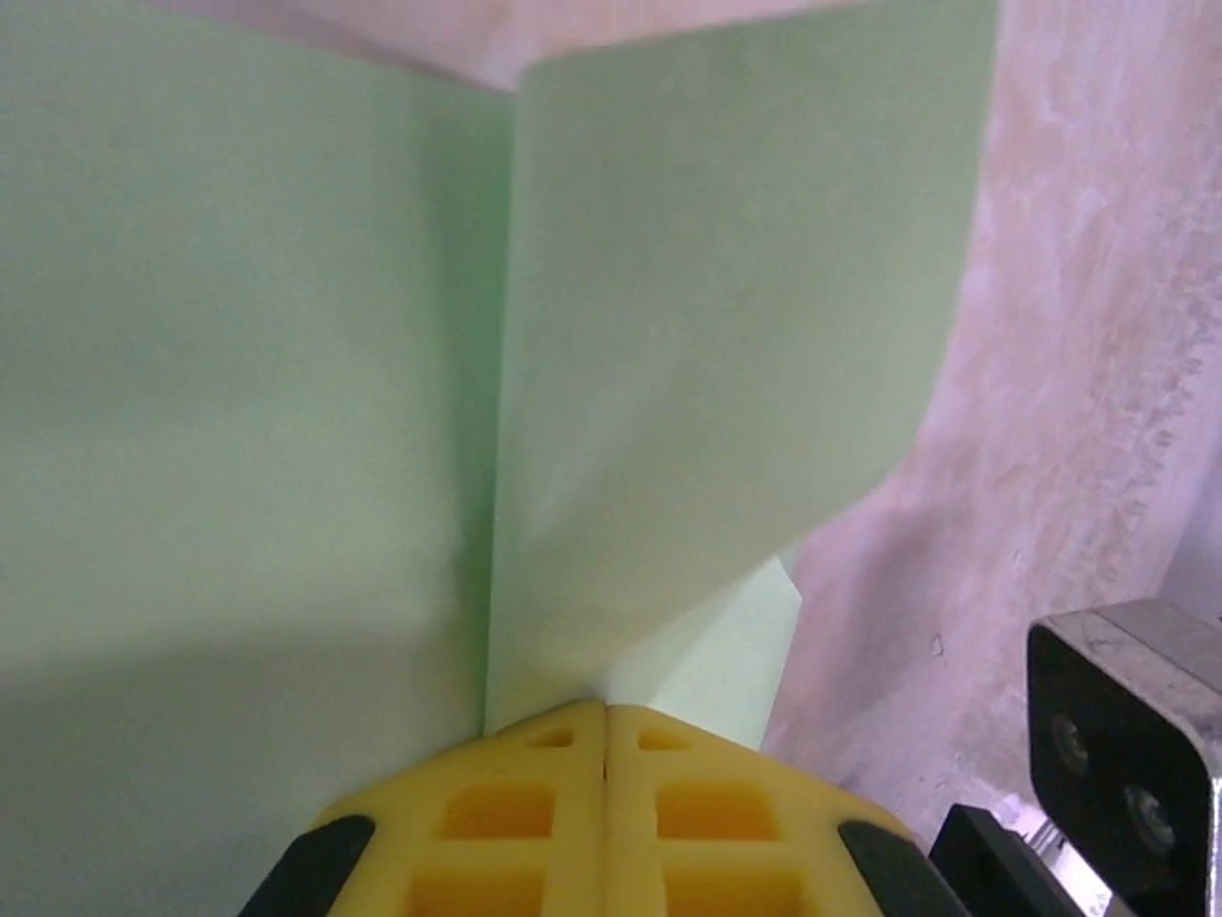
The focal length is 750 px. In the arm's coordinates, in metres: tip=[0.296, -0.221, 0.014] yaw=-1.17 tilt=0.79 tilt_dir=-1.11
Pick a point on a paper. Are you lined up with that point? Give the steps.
Paper: pixel (745, 199)
Spot straight below the gripper: (591, 729)
Gap right in the picture ≈ 0.023 m
Gap up in the picture ≈ 0.062 m
Picture right, in the arm's axes = (cos(yaw), sin(yaw)) = (cos(-1.17), sin(-1.17)) = (0.390, -0.921)
Picture up, in the arm's axes = (-sin(yaw), cos(yaw)) = (0.921, 0.390)
Move = gap right × picture right + gap up × picture up = 0.023 × (0.390, -0.921) + 0.062 × (0.921, 0.390) = (0.066, 0.003) m
New position = tip + move = (0.296, -0.221) + (0.066, 0.003) = (0.362, -0.218) m
Distance to move = √(0.066² + 0.003²) = 0.066 m
Lined up (within 0.02 m)? 0.066 ≥ 0.02, so no
